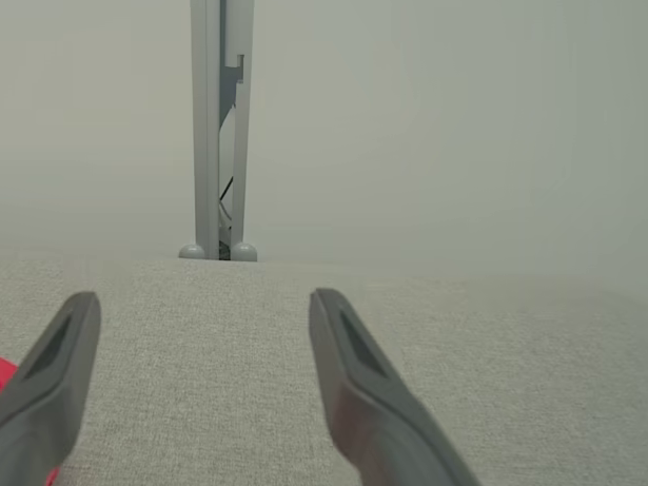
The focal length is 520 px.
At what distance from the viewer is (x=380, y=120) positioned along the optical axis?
70.5 centimetres

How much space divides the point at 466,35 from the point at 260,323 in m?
0.482

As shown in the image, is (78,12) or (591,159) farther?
(591,159)

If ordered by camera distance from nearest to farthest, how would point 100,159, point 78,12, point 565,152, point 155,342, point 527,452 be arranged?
1. point 527,452
2. point 155,342
3. point 78,12
4. point 100,159
5. point 565,152

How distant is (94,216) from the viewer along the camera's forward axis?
0.698 metres

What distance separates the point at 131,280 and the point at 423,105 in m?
0.460

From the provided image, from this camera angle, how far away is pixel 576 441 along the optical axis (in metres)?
0.302

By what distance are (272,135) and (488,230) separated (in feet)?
1.072

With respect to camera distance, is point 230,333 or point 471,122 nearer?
point 230,333

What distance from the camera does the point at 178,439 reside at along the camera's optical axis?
0.248 metres

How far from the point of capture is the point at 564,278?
520 millimetres

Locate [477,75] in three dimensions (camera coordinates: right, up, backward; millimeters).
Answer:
(179, 203, -694)

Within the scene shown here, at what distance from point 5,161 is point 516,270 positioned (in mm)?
737

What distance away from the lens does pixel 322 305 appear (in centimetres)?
10.0

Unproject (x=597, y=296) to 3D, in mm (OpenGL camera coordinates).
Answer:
(219, -45, -483)

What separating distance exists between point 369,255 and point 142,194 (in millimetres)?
336

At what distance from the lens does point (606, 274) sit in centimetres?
83.3

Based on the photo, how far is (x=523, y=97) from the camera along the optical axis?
2.336ft

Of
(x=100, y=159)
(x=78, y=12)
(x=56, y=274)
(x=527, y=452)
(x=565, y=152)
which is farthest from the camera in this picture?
(x=565, y=152)

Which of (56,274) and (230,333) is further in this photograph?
(56,274)

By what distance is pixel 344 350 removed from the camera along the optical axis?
90 millimetres

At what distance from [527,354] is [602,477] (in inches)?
3.97

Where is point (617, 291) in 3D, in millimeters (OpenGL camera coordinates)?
(248, -43, -514)
